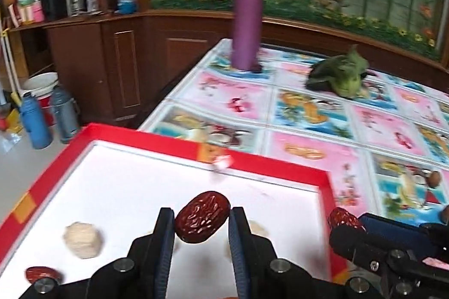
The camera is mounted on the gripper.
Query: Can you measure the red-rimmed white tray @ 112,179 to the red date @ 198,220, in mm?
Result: 161mm.
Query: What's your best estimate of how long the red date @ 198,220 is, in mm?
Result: 27mm.
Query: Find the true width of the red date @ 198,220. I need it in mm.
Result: 18mm.
